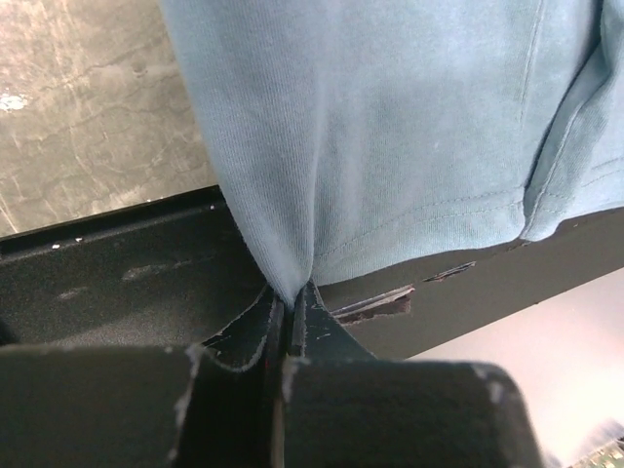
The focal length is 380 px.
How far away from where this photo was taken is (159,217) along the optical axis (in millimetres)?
119

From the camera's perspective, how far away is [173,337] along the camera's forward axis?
143 mm

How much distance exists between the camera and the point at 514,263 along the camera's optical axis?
197 millimetres

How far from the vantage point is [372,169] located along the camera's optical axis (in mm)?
134

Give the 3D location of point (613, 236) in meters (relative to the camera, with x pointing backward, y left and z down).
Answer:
(-0.220, -0.177, 0.000)

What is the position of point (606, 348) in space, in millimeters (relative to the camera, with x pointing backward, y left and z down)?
(-317, -249, 94)

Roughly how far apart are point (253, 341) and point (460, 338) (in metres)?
0.172

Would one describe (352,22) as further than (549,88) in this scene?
No

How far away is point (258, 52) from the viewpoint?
0.098m

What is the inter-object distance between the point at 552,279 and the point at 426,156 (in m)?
0.138

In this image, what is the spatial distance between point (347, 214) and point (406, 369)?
106 millimetres

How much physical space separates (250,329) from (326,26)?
82 mm

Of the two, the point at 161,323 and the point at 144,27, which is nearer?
the point at 144,27

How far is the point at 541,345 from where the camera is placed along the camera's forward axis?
266mm

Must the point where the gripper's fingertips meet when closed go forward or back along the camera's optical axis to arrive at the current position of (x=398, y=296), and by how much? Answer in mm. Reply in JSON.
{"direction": "forward", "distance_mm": 26}

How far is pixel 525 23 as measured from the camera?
0.417 ft

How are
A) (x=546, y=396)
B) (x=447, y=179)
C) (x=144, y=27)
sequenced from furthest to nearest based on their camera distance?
(x=546, y=396) > (x=447, y=179) > (x=144, y=27)

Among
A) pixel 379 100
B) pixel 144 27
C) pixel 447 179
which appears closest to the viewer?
pixel 144 27

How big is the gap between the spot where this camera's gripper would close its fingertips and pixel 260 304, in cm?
4.3

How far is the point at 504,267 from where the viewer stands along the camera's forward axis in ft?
0.641

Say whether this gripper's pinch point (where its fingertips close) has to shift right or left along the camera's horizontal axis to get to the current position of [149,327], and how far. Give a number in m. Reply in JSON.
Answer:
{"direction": "left", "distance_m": 0.052}

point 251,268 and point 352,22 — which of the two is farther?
point 251,268

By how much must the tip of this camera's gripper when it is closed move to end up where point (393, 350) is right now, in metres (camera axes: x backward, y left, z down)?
(-0.048, -0.049, 0.041)

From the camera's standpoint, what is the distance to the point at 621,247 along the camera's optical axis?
0.761 feet

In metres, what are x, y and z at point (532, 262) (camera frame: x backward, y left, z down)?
(-0.203, -0.119, 0.014)

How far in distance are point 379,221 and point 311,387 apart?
0.389 ft

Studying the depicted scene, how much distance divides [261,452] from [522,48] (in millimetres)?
147
